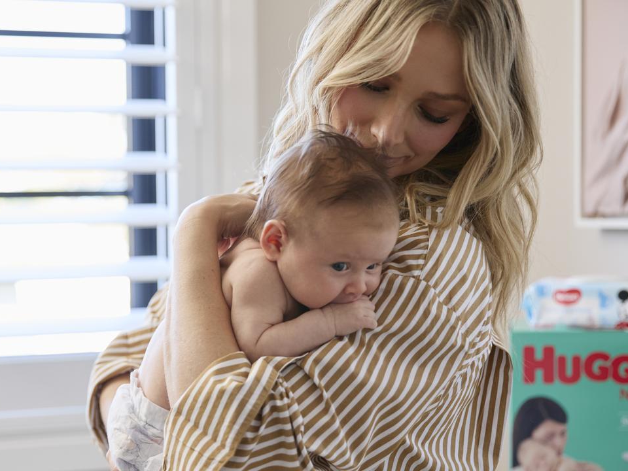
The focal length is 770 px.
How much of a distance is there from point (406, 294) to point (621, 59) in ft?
5.19

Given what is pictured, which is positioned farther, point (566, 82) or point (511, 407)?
point (566, 82)

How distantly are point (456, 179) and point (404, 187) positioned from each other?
76 millimetres

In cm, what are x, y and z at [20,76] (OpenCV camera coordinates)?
(-72, -39, 187)

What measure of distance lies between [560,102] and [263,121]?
91 cm

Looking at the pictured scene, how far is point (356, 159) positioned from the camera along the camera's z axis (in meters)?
0.88

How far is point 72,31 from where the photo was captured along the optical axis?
1.94 meters

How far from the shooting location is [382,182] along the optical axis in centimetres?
88

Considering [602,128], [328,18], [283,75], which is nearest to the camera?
[328,18]

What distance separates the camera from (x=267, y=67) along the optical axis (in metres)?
2.04

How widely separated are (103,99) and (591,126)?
52.9 inches

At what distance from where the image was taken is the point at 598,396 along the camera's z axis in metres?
1.85

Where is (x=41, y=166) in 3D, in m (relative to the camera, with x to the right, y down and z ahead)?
(-0.66, -0.17, 1.84)

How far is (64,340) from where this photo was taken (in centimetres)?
199

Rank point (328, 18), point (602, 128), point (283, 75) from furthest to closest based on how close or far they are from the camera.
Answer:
point (602, 128) > point (283, 75) > point (328, 18)

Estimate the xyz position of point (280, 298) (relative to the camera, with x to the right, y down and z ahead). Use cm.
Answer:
(-4, 7, 89)

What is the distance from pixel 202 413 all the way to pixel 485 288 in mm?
371

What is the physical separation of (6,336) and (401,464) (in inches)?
49.1

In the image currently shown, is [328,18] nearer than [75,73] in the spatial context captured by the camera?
Yes

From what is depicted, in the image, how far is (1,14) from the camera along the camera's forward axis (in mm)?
1864

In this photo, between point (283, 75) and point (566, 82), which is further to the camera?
point (566, 82)

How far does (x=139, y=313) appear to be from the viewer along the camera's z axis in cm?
197

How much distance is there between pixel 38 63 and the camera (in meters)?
1.88
